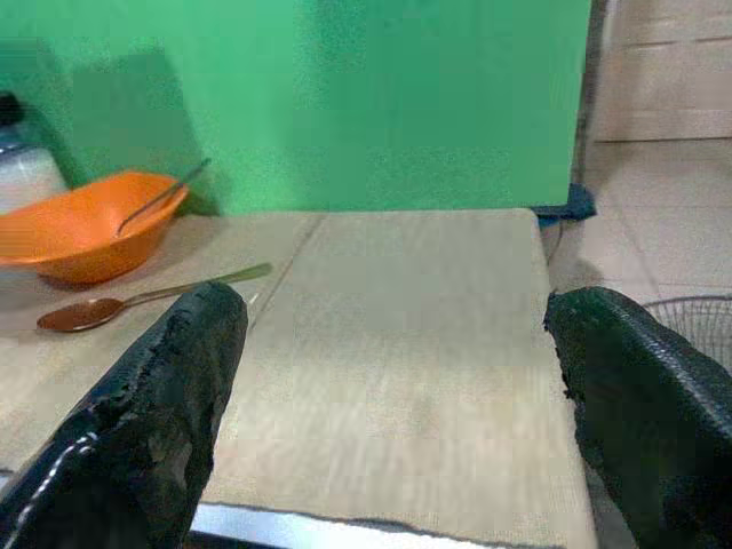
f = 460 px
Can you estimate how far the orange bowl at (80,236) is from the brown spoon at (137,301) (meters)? 0.162m
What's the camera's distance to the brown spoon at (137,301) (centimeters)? 41.3cm
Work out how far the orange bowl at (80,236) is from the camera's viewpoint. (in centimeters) 51.1cm
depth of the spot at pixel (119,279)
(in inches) 17.7in
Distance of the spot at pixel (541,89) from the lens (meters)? 0.399m
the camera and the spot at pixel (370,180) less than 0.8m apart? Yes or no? yes
